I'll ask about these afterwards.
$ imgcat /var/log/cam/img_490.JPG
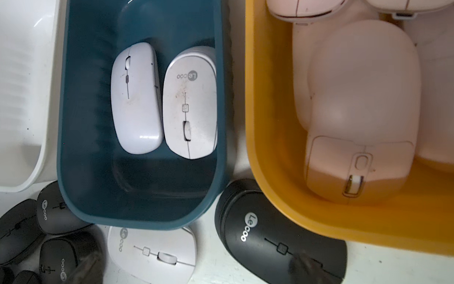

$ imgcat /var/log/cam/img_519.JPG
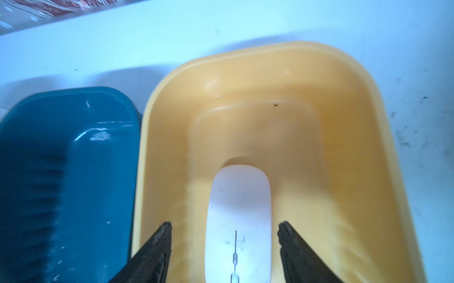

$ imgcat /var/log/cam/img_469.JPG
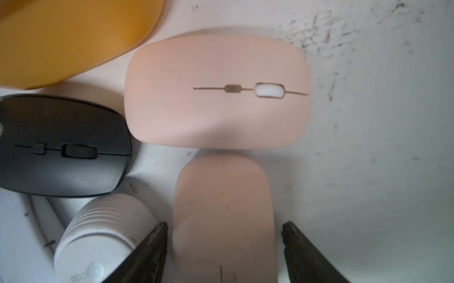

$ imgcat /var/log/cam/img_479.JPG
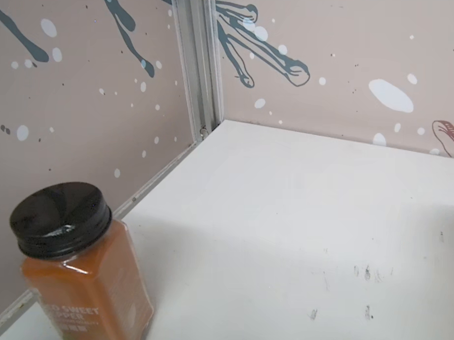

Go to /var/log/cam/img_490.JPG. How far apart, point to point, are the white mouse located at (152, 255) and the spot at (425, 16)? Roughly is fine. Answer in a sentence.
The distance of the white mouse located at (152, 255) from the spot at (425, 16) is about 0.26 meters.
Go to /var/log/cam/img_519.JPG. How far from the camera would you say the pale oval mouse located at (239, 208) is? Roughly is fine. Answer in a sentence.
By my estimate, the pale oval mouse located at (239, 208) is 0.13 meters from the camera.
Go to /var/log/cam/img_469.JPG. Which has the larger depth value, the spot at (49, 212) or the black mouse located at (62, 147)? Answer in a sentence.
Comparing how far the spot at (49, 212) and the black mouse located at (62, 147) are from the camera, the farther is the spot at (49, 212).
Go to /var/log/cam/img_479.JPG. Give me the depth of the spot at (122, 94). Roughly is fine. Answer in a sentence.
The spot at (122, 94) has a depth from the camera of 0.41 meters.
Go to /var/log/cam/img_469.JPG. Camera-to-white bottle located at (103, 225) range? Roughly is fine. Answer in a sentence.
By my estimate, the white bottle located at (103, 225) is 0.09 meters from the camera.
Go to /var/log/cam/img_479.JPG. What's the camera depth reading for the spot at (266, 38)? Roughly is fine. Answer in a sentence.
The z-distance from the camera to the spot at (266, 38) is 0.48 meters.
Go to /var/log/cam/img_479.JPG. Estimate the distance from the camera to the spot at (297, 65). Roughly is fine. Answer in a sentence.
In camera coordinates, the spot at (297, 65) has a depth of 0.47 meters.
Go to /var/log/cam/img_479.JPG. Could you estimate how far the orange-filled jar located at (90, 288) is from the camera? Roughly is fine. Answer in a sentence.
The orange-filled jar located at (90, 288) appears at a camera distance of 0.18 meters.
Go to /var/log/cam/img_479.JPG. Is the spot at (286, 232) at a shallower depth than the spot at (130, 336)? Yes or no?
no
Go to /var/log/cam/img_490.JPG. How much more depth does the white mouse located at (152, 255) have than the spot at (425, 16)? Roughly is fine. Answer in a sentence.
The depth of the white mouse located at (152, 255) exceeds that of the spot at (425, 16) by 0.05 meters.
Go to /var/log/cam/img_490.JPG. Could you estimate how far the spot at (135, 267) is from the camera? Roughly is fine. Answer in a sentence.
The spot at (135, 267) lies at roughly 0.22 meters from the camera.
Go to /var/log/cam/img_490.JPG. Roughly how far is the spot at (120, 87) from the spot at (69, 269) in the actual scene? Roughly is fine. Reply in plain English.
Straight-line distance, the spot at (120, 87) to the spot at (69, 269): 0.18 meters.
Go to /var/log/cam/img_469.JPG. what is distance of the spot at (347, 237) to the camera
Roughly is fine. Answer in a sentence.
The spot at (347, 237) has a depth from the camera of 0.10 meters.
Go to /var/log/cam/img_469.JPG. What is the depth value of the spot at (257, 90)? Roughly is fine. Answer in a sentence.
The spot at (257, 90) has a depth from the camera of 0.08 meters.
